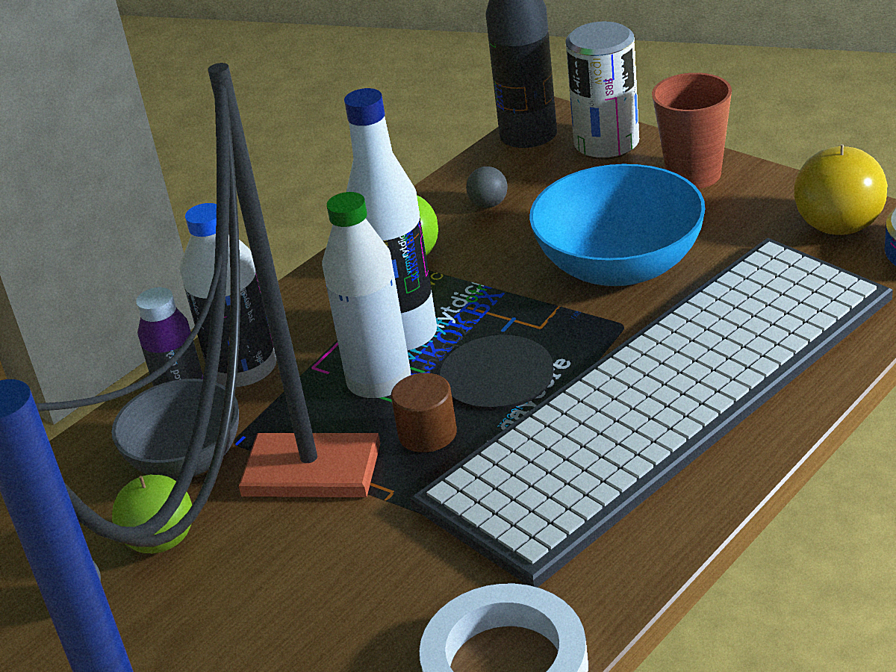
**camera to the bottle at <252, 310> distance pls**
Close to 1.29 m.

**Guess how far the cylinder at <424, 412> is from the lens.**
Close to 1.20 m.

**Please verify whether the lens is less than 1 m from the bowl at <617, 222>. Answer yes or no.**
no

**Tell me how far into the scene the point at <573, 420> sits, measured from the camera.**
Estimated at 1.21 m.

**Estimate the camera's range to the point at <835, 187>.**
Maybe 1.34 m.

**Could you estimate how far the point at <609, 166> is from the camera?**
About 1.42 m from the camera.

